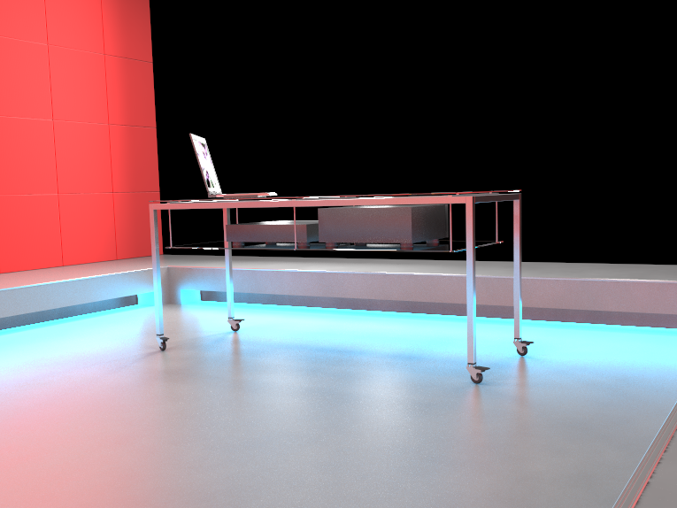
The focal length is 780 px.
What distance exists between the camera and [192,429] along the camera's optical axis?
236cm

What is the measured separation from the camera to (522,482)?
1.86 meters

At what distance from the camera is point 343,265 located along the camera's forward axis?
486cm

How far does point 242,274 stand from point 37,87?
75.1 inches

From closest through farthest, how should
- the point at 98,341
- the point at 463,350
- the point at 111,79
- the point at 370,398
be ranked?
1. the point at 370,398
2. the point at 463,350
3. the point at 98,341
4. the point at 111,79

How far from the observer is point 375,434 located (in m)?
2.27

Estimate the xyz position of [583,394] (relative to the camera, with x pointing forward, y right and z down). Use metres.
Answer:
(2.64, 0.83, 0.47)

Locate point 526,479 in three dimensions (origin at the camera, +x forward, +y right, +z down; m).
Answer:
(1.88, 0.45, 0.54)

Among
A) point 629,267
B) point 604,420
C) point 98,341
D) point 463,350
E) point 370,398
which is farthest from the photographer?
point 629,267

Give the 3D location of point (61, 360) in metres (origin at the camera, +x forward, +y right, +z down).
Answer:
(3.44, -1.23, 0.47)

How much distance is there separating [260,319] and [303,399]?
5.95 ft

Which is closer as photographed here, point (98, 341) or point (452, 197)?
point (452, 197)

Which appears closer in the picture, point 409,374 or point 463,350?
point 409,374

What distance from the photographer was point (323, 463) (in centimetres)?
203

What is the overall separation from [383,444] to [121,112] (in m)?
4.41

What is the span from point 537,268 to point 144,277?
95.7 inches

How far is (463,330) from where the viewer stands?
154 inches

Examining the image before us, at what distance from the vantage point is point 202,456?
83.2 inches

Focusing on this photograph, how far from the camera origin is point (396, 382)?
2.87 metres

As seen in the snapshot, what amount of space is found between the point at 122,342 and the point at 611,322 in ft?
8.01

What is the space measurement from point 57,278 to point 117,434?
8.21ft

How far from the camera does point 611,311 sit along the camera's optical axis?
148 inches
